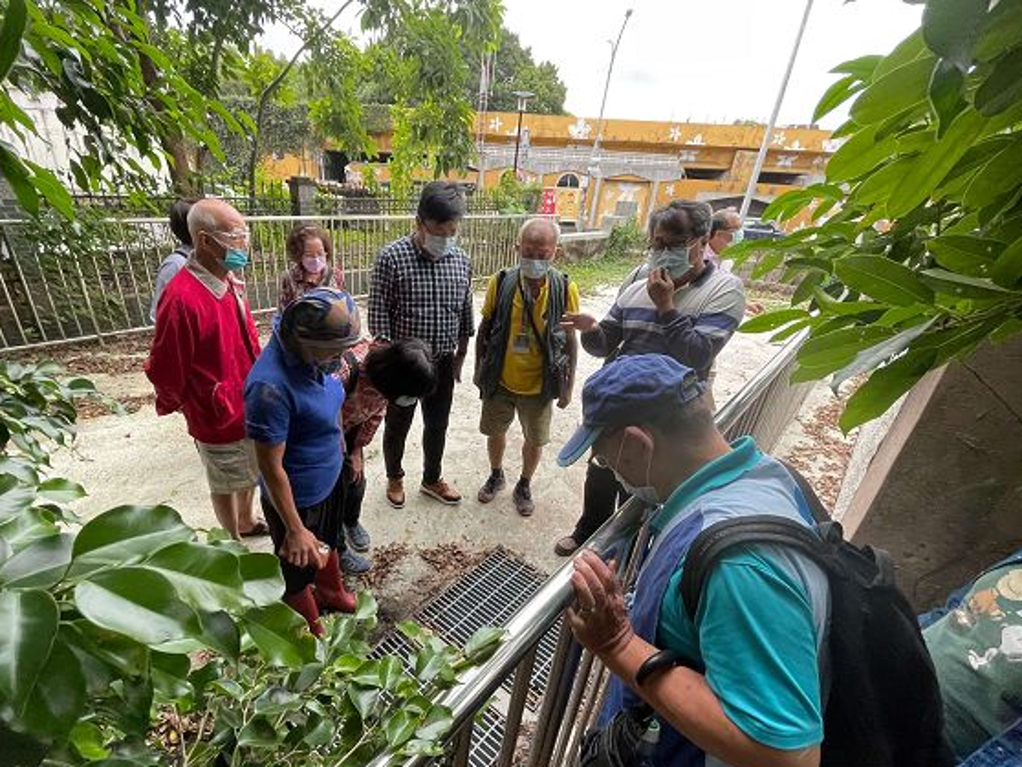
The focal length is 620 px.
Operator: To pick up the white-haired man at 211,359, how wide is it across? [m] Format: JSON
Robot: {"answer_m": 0.523}
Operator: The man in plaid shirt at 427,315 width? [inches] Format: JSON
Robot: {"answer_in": 22.4}
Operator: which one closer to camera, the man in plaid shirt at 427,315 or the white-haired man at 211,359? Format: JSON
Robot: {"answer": "white-haired man"}
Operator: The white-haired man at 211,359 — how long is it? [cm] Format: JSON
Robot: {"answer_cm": 152.9}
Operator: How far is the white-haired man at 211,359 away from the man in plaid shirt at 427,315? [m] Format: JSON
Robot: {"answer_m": 1.186}
